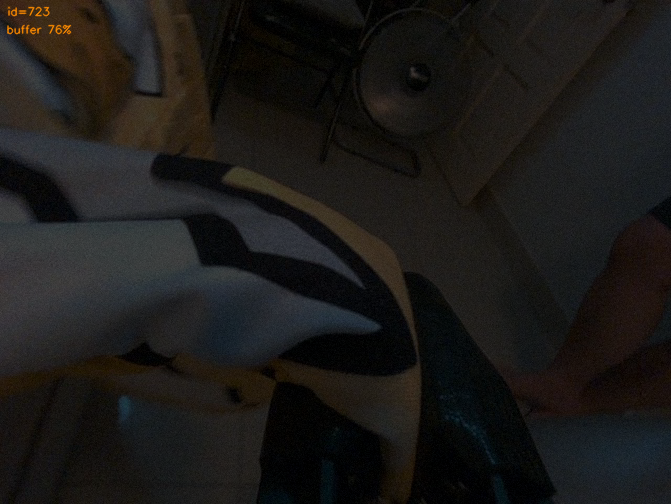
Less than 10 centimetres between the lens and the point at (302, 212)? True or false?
True
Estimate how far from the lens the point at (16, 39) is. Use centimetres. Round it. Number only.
23
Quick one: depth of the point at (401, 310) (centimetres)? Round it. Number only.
6
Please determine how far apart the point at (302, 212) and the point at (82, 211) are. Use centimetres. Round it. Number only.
3
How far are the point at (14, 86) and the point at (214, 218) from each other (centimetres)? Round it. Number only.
21
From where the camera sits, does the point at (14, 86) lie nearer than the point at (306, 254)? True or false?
False
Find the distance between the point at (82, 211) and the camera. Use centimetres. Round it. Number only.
6
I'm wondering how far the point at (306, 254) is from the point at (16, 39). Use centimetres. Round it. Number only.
27
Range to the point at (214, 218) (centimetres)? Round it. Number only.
6
